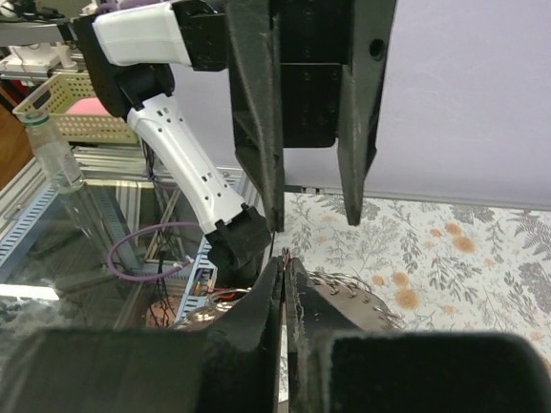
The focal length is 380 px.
Measured from the camera, the spot at pixel (240, 57) is 6.6 inches away.
The distance between the lens and the spot at pixel (418, 135) is 29.5 inches.
The camera sees the spot at pixel (512, 56) at a depth of 24.5 inches.
The straight-line distance between the spot at pixel (496, 206) and the spot at pixel (400, 32) is 16.1 inches.
